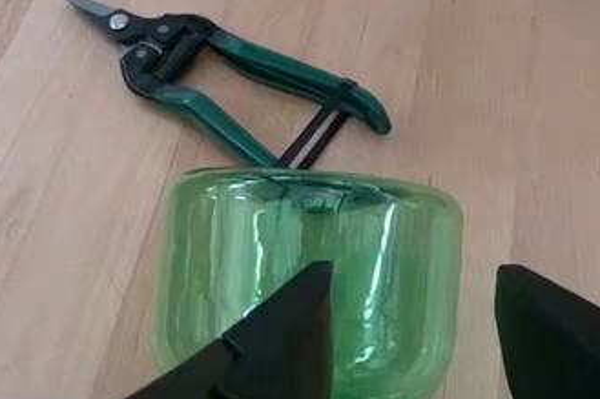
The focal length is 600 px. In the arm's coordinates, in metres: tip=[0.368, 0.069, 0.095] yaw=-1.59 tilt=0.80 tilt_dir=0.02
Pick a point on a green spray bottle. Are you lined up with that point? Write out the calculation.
Green spray bottle: pixel (394, 297)
Going straight down, the gripper lands at: (421, 326)
Offset right in the picture ≈ -0.005 m
Offset up in the picture ≈ 0.006 m
Picture right, in the arm's axes = (cos(yaw), sin(yaw)) = (cos(-1.59), sin(-1.59)) = (-0.019, -1.000)
Picture up, in the arm's axes = (-sin(yaw), cos(yaw)) = (1.000, -0.019)
Move = offset right · picture right + offset up · picture up = -0.005 · (-0.019, -1.000) + 0.006 · (1.000, -0.019) = (0.006, 0.005) m
Target = tip + move = (0.368, 0.069) + (0.006, 0.005) = (0.374, 0.074) m
Length of the move = √(0.006² + 0.005²) = 0.008 m
Lined up (within 0.02 m)? 0.008 < 0.02, so yes
